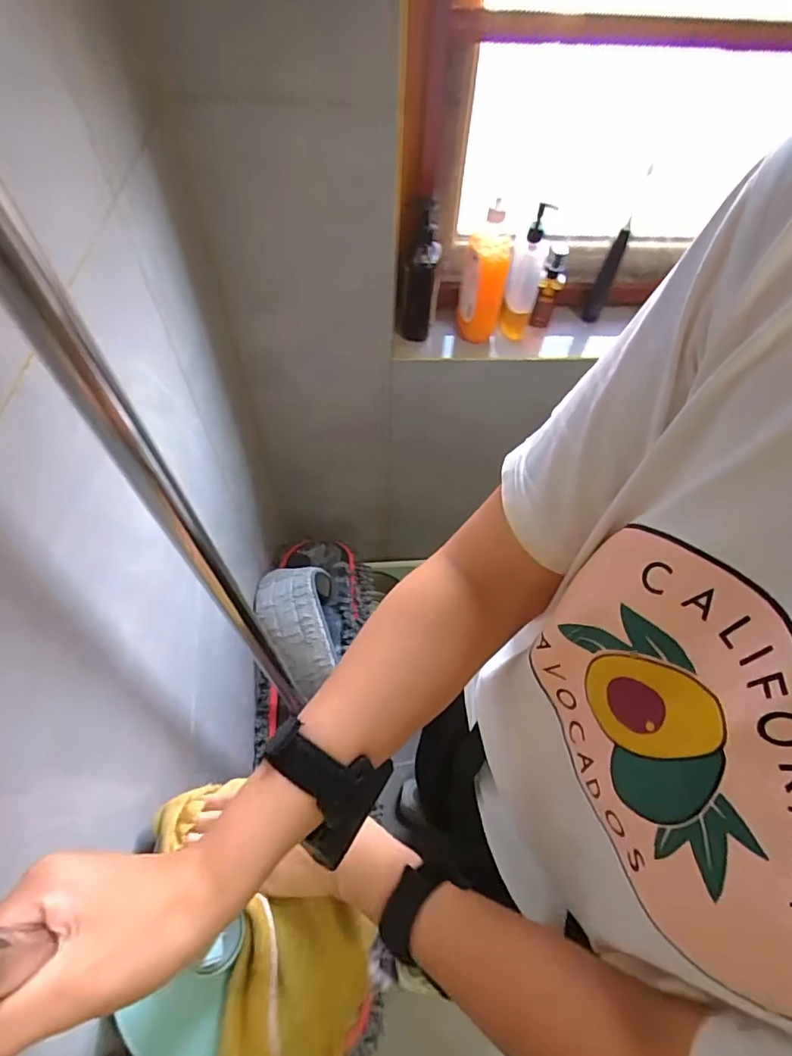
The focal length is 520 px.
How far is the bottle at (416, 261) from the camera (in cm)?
79.0
